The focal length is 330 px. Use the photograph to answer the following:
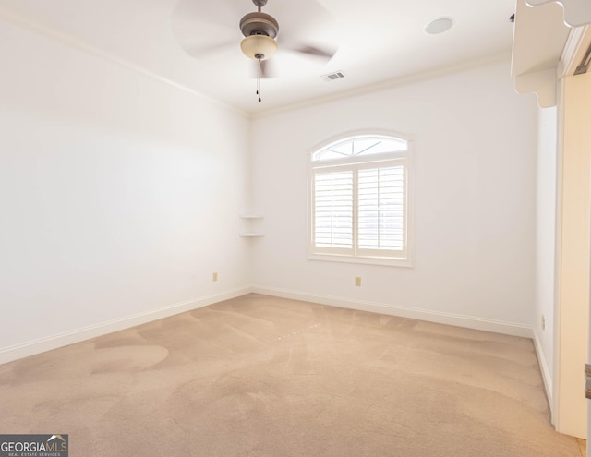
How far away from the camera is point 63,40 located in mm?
3029

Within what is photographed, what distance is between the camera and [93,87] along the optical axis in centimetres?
329

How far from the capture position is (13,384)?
7.67 ft

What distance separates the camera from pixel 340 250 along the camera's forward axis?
4473 millimetres

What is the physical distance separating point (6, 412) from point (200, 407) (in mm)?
1172

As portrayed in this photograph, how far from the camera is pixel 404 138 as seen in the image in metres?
3.91

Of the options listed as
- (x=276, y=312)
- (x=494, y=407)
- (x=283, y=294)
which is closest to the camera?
(x=494, y=407)

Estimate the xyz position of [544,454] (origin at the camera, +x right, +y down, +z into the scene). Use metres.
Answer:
(1.25, 1.13, 1.64)

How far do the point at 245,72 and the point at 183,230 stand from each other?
207cm

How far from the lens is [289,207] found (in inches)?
193

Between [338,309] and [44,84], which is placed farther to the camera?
[338,309]

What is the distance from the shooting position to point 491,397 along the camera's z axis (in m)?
2.17

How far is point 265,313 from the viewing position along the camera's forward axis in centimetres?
412

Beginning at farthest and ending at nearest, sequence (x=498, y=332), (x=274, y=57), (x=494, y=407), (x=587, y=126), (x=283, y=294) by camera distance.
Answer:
1. (x=283, y=294)
2. (x=498, y=332)
3. (x=274, y=57)
4. (x=494, y=407)
5. (x=587, y=126)

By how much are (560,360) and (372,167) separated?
286 cm

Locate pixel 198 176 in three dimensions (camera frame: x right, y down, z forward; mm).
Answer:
(-1317, -699, 4410)

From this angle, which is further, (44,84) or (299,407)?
(44,84)

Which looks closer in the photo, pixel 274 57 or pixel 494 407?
pixel 494 407

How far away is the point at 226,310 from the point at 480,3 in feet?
13.3

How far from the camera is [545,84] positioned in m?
1.93

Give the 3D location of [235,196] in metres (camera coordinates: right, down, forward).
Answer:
(-0.91, -0.50, 5.01)

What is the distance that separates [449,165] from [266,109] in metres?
2.80

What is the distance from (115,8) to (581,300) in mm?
3797
